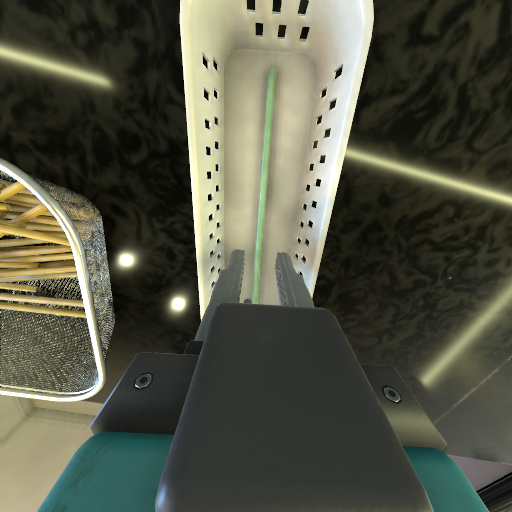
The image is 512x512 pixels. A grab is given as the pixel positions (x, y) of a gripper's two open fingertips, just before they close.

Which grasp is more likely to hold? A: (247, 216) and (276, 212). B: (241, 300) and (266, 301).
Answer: A

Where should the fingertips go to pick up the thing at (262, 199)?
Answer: [[245, 210], [276, 212]]

